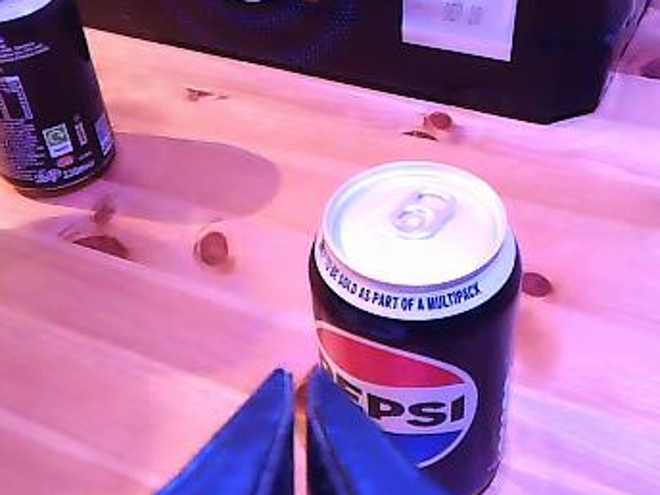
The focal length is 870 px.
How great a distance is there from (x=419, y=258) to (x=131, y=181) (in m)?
0.26

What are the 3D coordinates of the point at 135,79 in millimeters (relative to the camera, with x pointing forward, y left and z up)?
(537, 123, 106)

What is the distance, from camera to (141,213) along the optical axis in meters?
0.44

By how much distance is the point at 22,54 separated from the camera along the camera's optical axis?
0.40m

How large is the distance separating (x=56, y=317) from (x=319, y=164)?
0.16 meters

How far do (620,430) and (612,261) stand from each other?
8.9cm

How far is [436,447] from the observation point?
0.28m

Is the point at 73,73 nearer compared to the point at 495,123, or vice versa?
the point at 73,73

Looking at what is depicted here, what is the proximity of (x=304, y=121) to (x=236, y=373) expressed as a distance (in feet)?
0.59

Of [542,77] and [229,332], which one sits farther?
[542,77]

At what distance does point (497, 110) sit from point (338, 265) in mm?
260

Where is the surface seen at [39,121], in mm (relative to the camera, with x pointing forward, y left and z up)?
(423, 144, 62)

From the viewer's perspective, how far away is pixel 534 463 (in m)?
0.33

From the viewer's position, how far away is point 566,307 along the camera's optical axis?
1.246 feet

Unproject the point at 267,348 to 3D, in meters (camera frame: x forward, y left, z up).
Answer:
(0.374, 0.027, -0.043)

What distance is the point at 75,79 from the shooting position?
424 mm

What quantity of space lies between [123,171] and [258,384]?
16.9cm

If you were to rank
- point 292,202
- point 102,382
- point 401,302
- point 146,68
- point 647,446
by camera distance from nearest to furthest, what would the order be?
point 401,302, point 647,446, point 102,382, point 292,202, point 146,68

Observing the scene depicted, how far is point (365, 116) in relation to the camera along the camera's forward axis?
49.2 centimetres

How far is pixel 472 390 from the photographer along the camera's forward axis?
26.7 centimetres

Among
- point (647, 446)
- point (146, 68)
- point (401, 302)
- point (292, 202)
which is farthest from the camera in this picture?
point (146, 68)

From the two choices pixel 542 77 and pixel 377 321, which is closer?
pixel 377 321

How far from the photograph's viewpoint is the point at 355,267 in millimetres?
247
